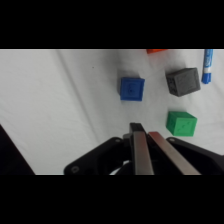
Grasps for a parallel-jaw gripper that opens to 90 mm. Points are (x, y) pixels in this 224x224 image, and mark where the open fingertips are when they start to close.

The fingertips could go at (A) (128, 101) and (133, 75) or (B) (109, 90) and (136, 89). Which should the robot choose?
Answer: A

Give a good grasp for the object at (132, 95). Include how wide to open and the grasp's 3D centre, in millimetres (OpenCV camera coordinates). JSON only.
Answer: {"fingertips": [[116, 88], [145, 89]], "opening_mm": 77, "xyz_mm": [51, -68, 330]}

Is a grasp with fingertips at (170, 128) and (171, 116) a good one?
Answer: No

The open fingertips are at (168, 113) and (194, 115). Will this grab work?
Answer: Yes

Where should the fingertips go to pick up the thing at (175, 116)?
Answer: [[170, 135], [180, 108]]

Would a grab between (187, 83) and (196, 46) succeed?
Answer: No

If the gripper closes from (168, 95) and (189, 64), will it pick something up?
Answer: Yes

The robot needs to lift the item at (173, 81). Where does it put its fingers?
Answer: [[179, 97], [182, 65]]

